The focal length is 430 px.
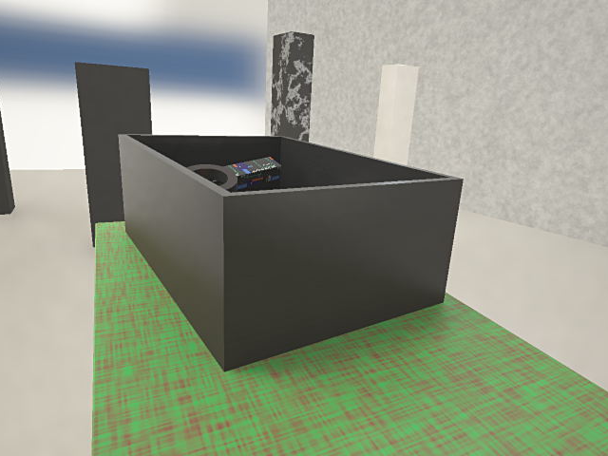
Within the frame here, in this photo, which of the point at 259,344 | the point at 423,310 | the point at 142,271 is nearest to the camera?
the point at 259,344

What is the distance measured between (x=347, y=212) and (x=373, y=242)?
7.2cm

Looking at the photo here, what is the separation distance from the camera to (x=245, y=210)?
48.4cm

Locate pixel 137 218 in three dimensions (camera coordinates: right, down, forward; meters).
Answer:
(-0.331, -0.018, 0.882)

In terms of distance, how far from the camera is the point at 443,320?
0.672m

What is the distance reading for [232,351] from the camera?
1.736 ft

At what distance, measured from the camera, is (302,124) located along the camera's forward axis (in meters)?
2.313

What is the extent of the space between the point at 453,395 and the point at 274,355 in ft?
0.754

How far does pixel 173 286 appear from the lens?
69.6 cm

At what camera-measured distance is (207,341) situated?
1.885ft

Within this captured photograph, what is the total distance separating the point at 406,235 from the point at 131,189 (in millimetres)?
573

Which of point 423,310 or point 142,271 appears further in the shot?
point 142,271

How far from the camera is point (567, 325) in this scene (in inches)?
77.54

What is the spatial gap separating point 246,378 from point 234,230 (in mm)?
182

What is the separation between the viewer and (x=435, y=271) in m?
0.697

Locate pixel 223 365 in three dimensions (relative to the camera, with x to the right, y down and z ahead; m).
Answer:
(-0.097, 0.167, 0.529)

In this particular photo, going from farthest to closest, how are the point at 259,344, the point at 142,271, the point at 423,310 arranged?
the point at 142,271
the point at 423,310
the point at 259,344

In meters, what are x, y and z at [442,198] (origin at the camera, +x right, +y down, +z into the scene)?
(0.216, -0.047, 0.655)

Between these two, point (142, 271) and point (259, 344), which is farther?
point (142, 271)

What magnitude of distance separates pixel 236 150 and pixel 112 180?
179.9 cm

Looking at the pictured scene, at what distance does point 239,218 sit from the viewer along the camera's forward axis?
1.587ft

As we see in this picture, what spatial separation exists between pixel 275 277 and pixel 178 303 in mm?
227
